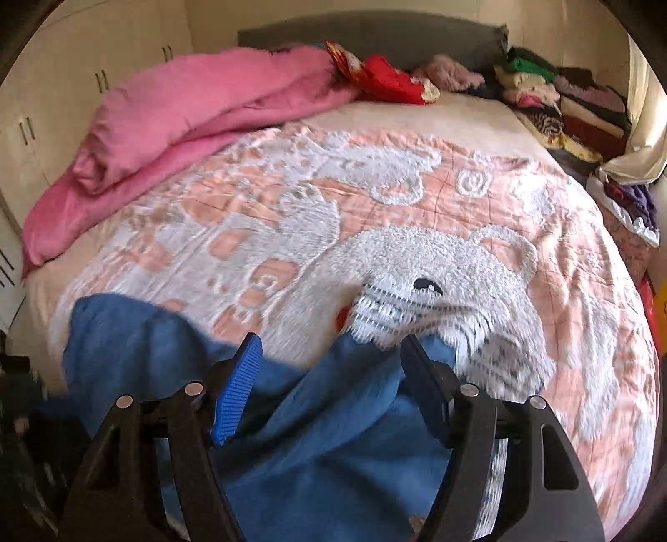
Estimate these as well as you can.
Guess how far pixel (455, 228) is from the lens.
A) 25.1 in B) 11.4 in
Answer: B
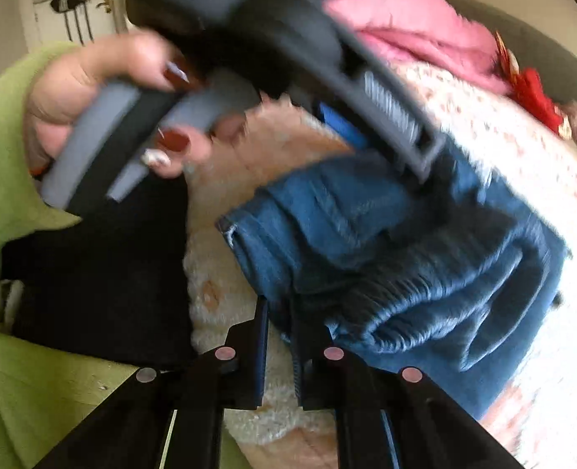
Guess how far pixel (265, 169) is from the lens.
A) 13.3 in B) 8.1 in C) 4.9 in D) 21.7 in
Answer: B
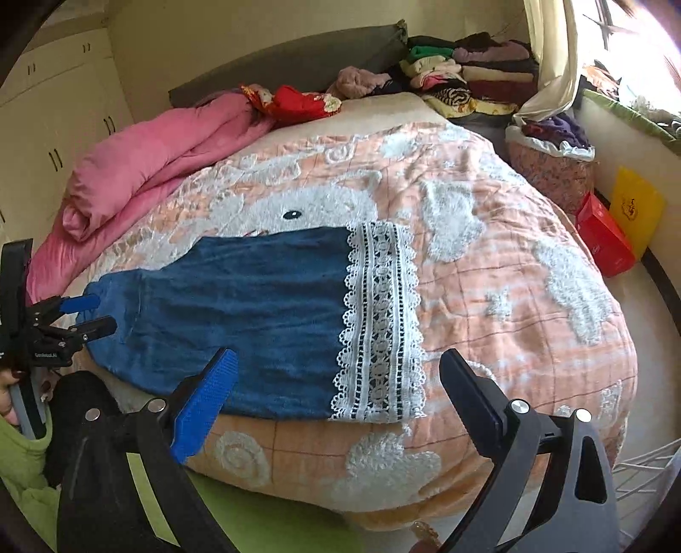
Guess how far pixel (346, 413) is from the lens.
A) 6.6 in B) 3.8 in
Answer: A
